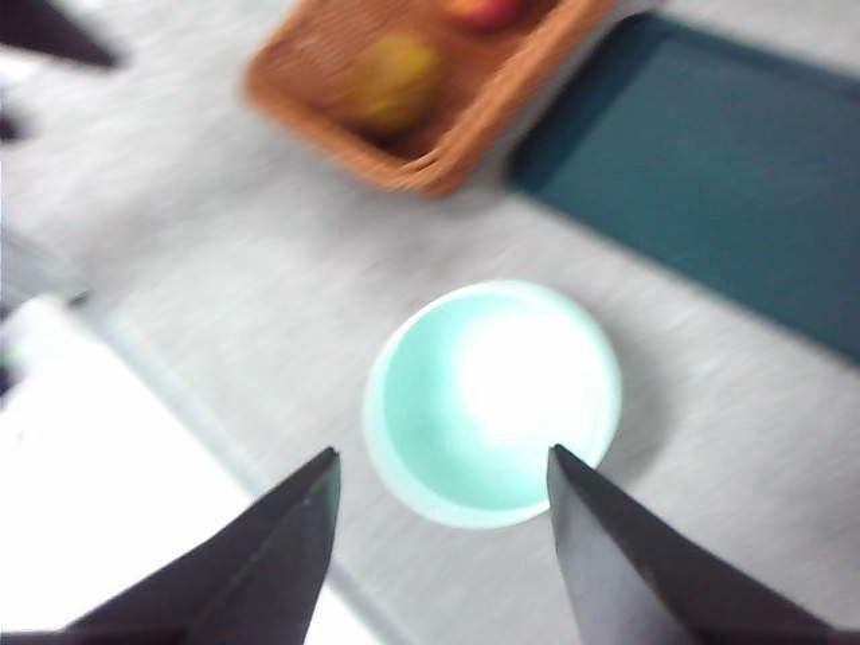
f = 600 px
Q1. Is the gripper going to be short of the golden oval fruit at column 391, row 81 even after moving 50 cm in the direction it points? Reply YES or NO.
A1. NO

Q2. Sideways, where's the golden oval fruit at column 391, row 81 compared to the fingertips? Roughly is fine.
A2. left by 3 cm

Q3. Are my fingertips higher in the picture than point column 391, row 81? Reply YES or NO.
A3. NO

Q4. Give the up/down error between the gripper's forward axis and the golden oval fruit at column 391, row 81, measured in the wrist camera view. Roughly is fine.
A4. up by 7 cm

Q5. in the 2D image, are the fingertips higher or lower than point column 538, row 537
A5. higher

